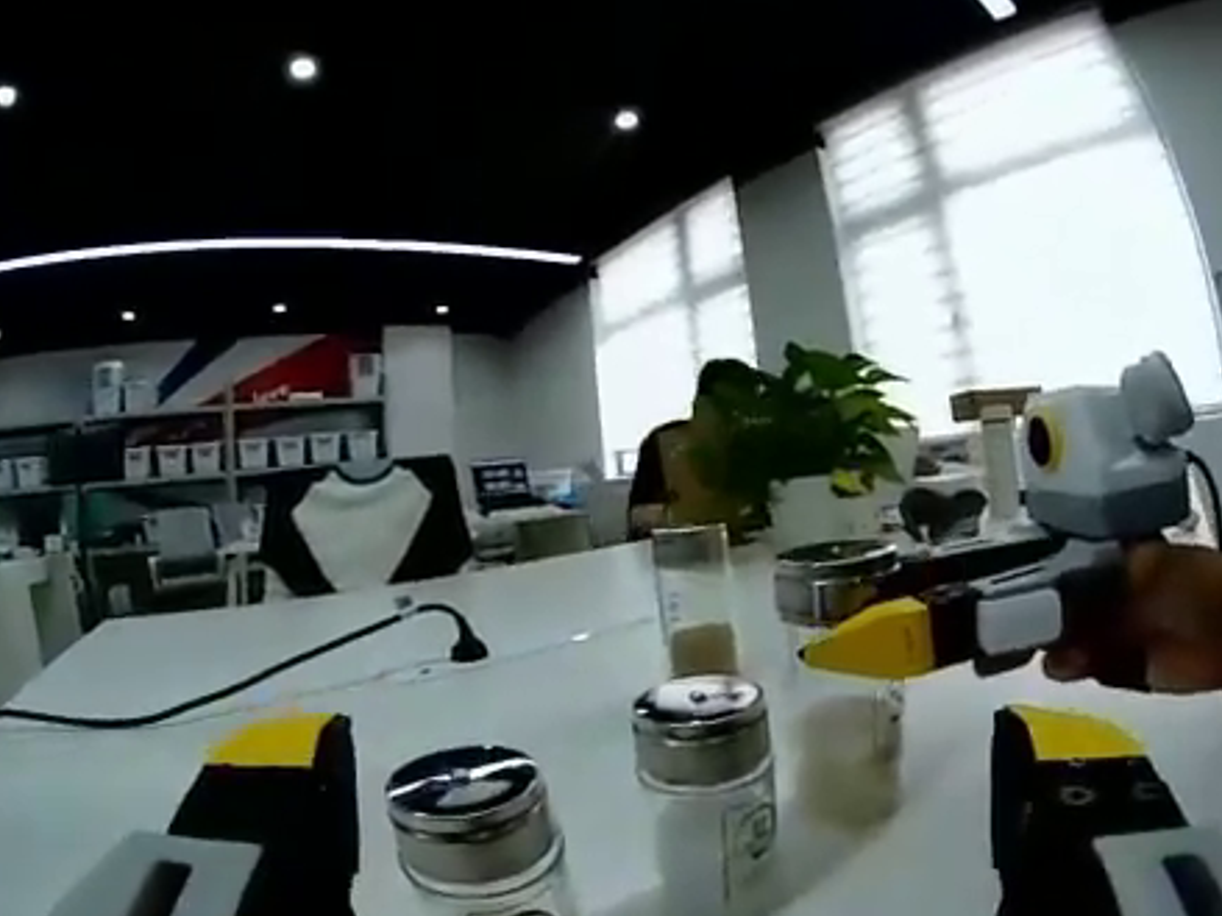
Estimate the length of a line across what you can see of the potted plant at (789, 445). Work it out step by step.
True span ~ 37.2 cm
Endpoints: (697, 430), (894, 463)
Span in the image = sqrt((894 - 697)**2 + (463 - 430)**2) = 200 px
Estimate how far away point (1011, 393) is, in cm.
161.6
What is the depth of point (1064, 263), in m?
1.914
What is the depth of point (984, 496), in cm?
81.9
